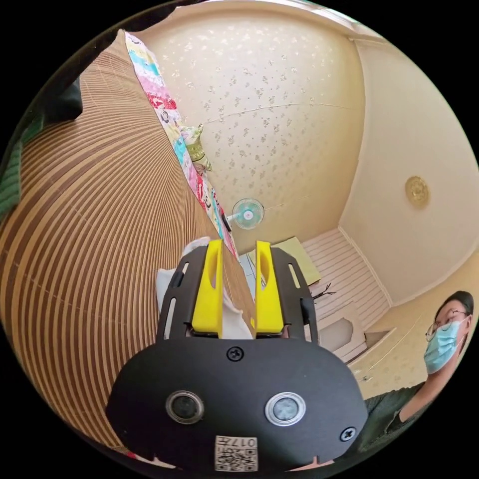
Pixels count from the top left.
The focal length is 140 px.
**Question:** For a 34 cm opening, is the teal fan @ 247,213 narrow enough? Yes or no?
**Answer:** No

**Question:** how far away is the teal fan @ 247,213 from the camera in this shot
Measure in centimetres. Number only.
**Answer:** 195.5

